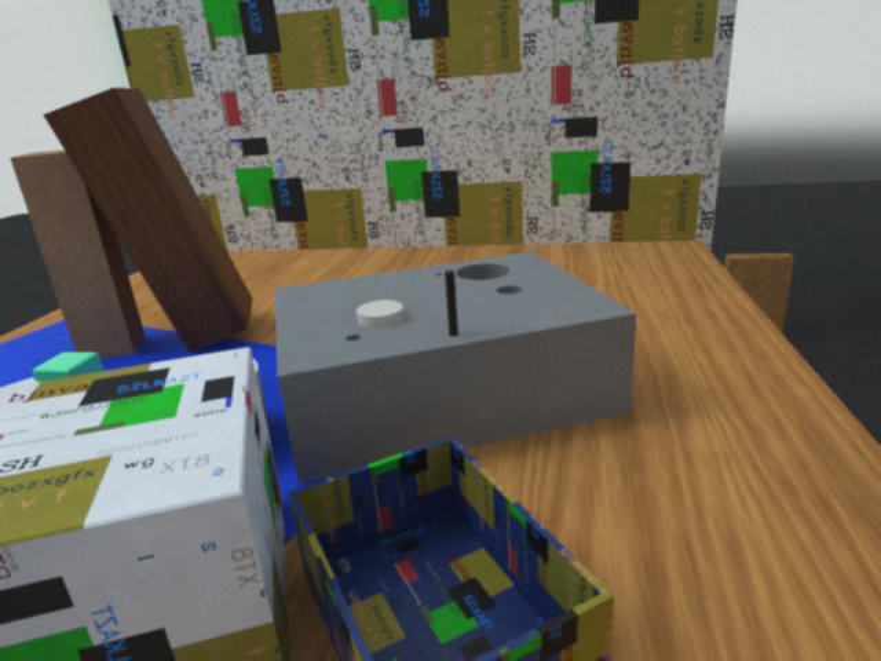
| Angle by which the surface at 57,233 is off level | 90° |
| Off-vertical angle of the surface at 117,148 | 0° |
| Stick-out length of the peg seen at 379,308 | 0.7 cm |
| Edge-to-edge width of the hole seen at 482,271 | 3.7 cm |
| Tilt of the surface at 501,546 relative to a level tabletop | 90° |
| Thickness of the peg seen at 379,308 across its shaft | 2.6 cm |
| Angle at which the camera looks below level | 23° |
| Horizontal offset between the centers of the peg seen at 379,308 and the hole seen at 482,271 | 10.1 cm |
